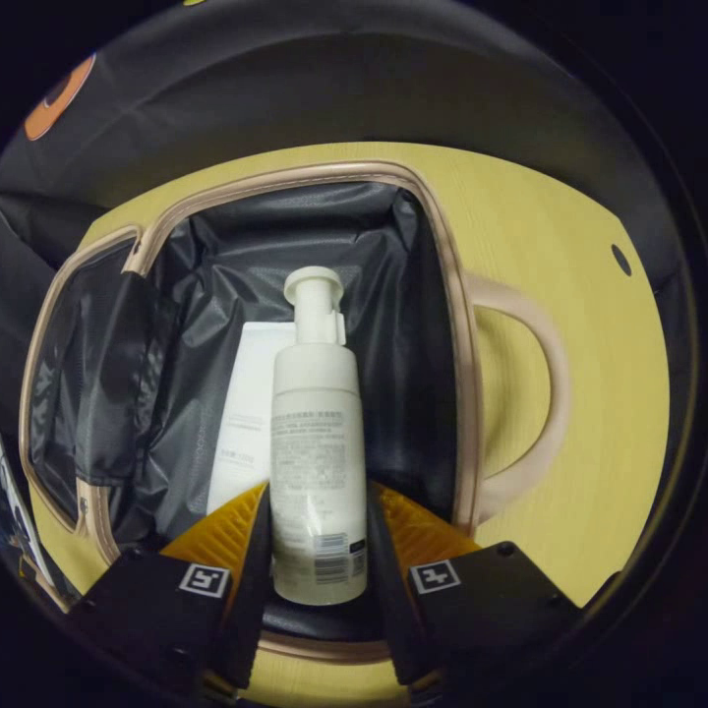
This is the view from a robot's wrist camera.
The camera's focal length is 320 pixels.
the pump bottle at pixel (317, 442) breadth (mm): 40
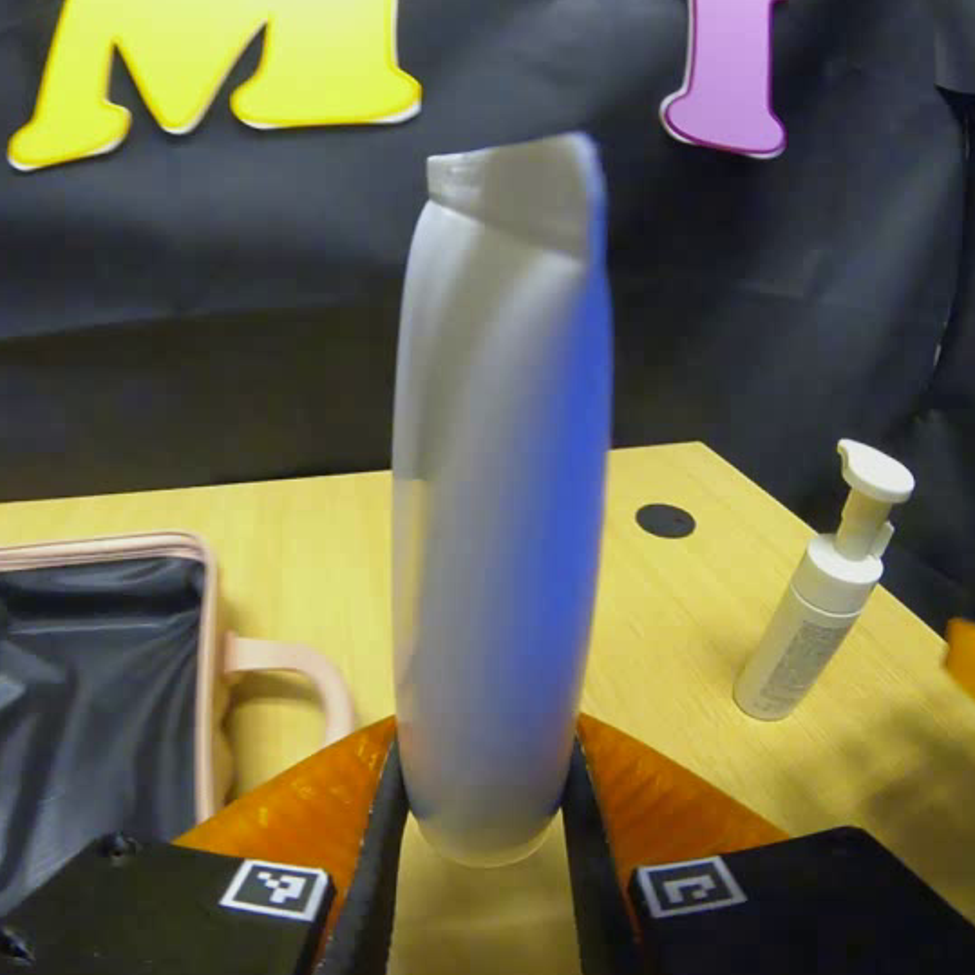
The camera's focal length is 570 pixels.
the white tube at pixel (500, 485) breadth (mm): 32
